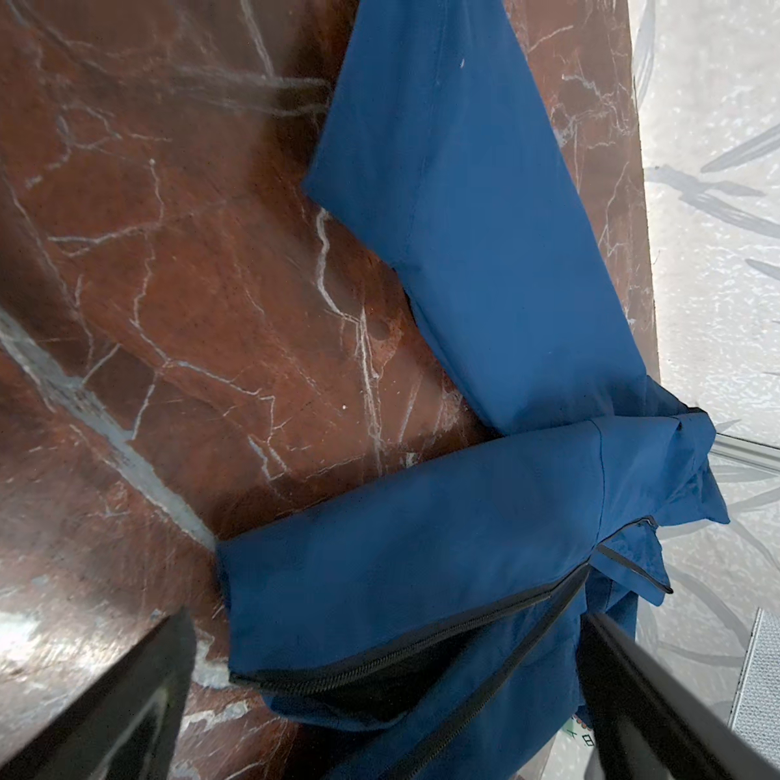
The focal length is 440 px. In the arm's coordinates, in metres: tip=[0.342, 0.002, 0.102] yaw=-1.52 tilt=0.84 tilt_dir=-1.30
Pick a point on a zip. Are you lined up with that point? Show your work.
Zip: at (307, 684)
Spot straight below the gripper: (186, 486)
Offset right in the image ≈ 0.018 m
Offset up in the image ≈ -0.070 m
Image right, in the arm's axes = (cos(yaw), sin(yaw)) = (cos(-1.52), sin(-1.52)) = (0.051, -0.999)
Image up, in the arm's axes = (-sin(yaw), cos(yaw)) = (0.999, 0.051)
Move = offset right × image right + offset up × image up = 0.018 × (0.051, -0.999) + (-0.070) × (0.999, 0.051) = (-0.069, -0.022) m
Goal = tip + move = (0.342, 0.002) + (-0.069, -0.022) = (0.273, -0.020) m
Distance to move = √((-0.069)² + (-0.022)²) = 0.072 m
Lined up (within 0.02 m)? 0.072 ≥ 0.02, so no
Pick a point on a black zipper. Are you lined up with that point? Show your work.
Black zipper: at (428, 749)
Spot straight below the gripper: (186, 486)
Offset right in the image ≈ 0.078 m
Offset up in the image ≈ -0.150 m
Image right, in the arm's axes = (cos(yaw), sin(yaw)) = (cos(-1.52), sin(-1.52)) = (0.051, -0.999)
Image up, in the arm's axes = (-sin(yaw), cos(yaw)) = (0.999, 0.051)
Move = offset right × image right + offset up × image up = 0.078 × (0.051, -0.999) + (-0.150) × (0.999, 0.051) = (-0.146, -0.086) m
Goal = tip + move = (0.342, 0.002) + (-0.146, -0.086) = (0.196, -0.084) m
Distance to move = √((-0.146)² + (-0.086)²) = 0.169 m
Lined up (within 0.02 m)? 0.169 ≥ 0.02, so no
